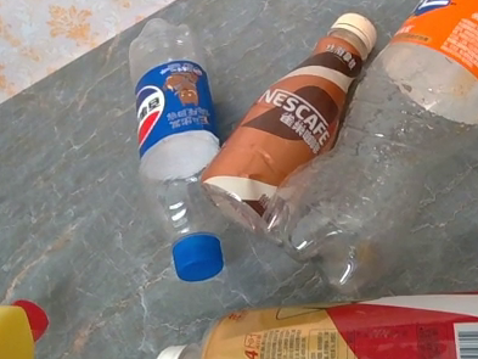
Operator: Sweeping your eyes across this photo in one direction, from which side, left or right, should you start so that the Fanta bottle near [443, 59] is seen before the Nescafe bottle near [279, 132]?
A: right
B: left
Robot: A: right
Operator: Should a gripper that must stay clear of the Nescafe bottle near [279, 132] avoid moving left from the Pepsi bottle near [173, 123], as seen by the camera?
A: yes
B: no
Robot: B: no
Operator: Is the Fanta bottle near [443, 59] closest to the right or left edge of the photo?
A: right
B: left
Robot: A: right
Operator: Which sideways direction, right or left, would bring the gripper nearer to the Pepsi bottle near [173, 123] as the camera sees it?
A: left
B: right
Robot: A: left
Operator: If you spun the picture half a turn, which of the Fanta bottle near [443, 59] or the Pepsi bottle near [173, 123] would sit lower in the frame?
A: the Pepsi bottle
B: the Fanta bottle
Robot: B: the Fanta bottle
